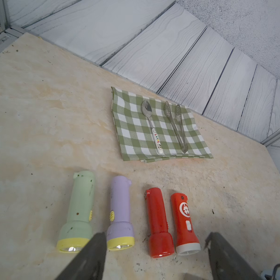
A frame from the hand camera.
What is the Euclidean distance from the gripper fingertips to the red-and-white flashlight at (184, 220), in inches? About 9.8 inches
